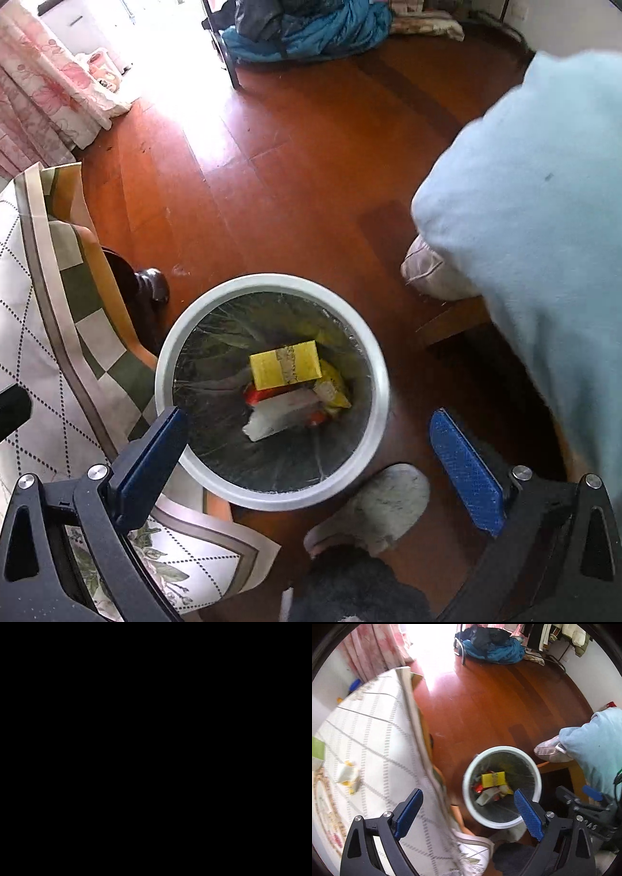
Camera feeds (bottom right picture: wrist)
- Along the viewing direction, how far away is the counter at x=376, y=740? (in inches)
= 6.2
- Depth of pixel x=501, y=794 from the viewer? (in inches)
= 19.7
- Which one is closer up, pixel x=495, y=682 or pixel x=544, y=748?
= pixel x=544, y=748
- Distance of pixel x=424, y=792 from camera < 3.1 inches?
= No
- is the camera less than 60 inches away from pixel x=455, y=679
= Yes
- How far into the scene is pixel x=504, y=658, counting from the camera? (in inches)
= 28.8
